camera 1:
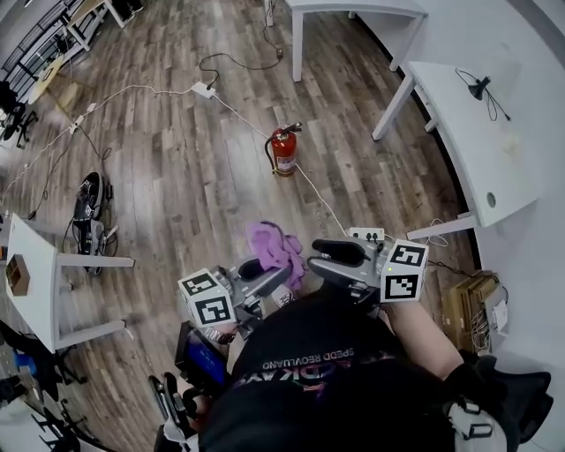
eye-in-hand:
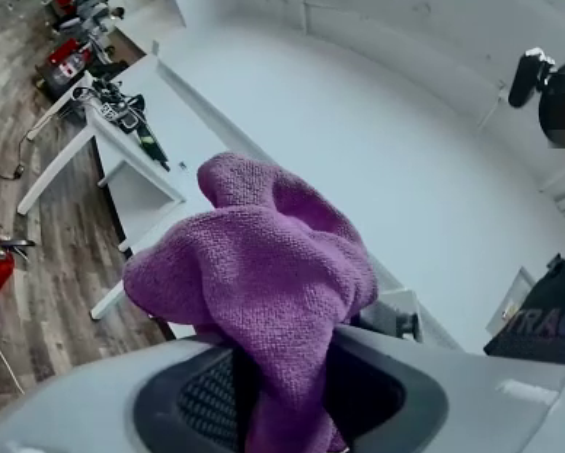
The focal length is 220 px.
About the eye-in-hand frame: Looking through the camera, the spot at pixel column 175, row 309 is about 0.09 m away.
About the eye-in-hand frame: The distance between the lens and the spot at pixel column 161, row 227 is 1.67 m.
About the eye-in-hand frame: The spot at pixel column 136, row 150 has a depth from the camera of 1.21 m.
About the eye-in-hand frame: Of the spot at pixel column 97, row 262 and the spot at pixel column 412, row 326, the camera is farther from the spot at pixel column 97, row 262.
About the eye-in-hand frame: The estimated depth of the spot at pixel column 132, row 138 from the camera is 1.32 m.
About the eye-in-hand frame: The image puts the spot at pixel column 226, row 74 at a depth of 2.04 m.
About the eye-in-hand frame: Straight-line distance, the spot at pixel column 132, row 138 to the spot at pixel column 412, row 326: 1.78 m.
